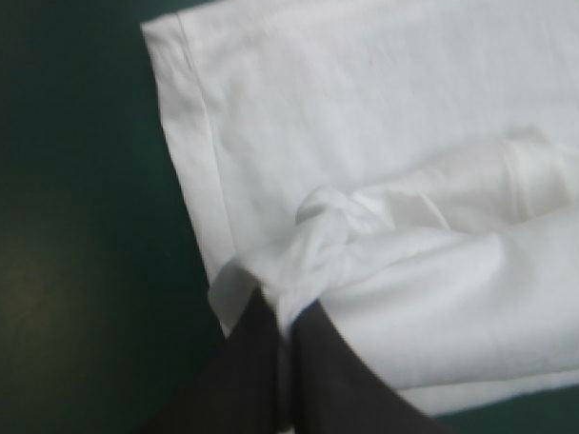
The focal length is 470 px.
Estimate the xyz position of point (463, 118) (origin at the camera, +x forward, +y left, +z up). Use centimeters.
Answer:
(22.9, -8.4, 4.8)

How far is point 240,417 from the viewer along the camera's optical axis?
66 mm

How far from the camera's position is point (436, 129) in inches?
8.93

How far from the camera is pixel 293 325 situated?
9.7 centimetres

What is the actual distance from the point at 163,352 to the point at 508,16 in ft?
0.771

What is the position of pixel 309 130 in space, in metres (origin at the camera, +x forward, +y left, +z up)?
(0.220, -0.009, 0.041)

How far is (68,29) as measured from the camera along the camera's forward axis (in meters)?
0.207

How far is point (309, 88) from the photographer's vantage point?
0.221 meters

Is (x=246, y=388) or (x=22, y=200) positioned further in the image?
(x=22, y=200)

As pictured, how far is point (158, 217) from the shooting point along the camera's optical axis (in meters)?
0.218

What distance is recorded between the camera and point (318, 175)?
218mm

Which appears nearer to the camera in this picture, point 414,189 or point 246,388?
point 246,388

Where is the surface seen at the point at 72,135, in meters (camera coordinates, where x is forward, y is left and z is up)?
(0.211, 0.098, 0.037)

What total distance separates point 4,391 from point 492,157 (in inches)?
9.65

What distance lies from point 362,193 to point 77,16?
0.494 ft

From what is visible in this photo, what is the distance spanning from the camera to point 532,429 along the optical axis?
0.233 meters

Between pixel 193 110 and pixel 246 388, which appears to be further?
pixel 193 110

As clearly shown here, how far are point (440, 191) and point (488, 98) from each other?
56 mm

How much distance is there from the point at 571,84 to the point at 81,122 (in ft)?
0.779

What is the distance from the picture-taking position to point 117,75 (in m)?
0.211
